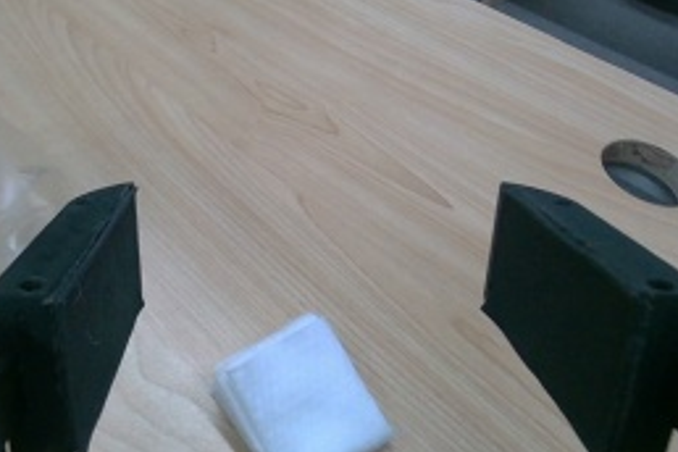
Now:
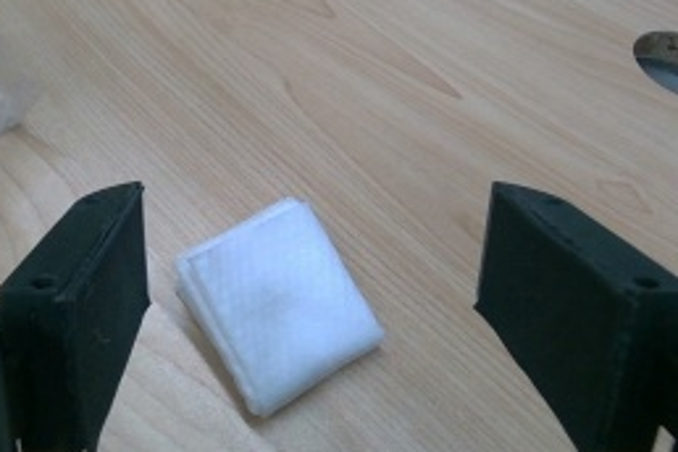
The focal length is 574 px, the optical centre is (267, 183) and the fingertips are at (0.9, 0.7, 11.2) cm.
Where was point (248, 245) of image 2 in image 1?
[275, 357]
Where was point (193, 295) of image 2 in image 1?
[230, 402]
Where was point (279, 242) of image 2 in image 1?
[302, 353]
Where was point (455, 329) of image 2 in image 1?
[454, 424]
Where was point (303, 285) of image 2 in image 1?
[323, 390]
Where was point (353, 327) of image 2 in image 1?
[366, 426]
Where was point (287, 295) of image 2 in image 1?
[310, 400]
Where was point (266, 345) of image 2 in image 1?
[294, 445]
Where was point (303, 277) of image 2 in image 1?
[322, 383]
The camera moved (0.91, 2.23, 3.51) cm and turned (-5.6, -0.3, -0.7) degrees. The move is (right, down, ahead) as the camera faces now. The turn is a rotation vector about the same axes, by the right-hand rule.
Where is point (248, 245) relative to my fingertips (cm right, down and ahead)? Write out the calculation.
In image 1: (275, 357)
Lens distortion: small
Without the rotation = (275, 357) rotated by (5.6, 0.3, 0.7) degrees = (276, 297)
Shift in y = 297 - 245 = 52 px
Pixels from centre = 297 - 183 = 114 px
Depth = (focal length × move down - pixels from centre × move ahead) / shift = (574 × 2.23 - 114 × 3.51) / 52 = (1280.02 - 400.14) / 52 = 879.88 / 52 = 16.9 cm
Right of the camera = (x - centre x) × depth / focal length = (248 - 267) × 16.9 / 574 = -0.6 cm
Down from the camera = (y - centre y) × depth / focal length = (245 - 183) × 16.9 / 574 = 1.8 cm
From the fingertips = (right, down, depth) - fingertips = (-0.6, 1.8, 16.9) - (0.9, 0.7, 11.2) = (-1.5, 1.1, 5.7) cm
Between the fingers? no
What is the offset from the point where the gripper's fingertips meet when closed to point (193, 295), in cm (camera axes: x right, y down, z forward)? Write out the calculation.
In image 1: (230, 402)
Lens distortion: small
Without the rotation = (230, 402) rotated by (5.6, 0.3, 0.7) degrees = (232, 339)
Shift in y = 339 - 295 = 44 px
Pixels from centre = 339 - 183 = 156 px
Depth = (focal length × move down - pixels from centre × move ahead) / shift = (574 × 2.23 - 156 × 3.51) / 44 = (1280.02 - 547.56) / 44 = 732.46 / 44 = 16.6 cm
Right of the camera = (x - centre x) × depth / focal length = (193 - 267) × 16.6 / 574 = -2.1 cm
Down from the camera = (y - centre y) × depth / focal length = (295 - 183) × 16.6 / 574 = 3.2 cm
From the fingertips = (right, down, depth) - fingertips = (-2.1, 3.2, 16.6) - (0.9, 0.7, 11.2) = (-3.0, 2.5, 5.4) cm
Between the fingers? no
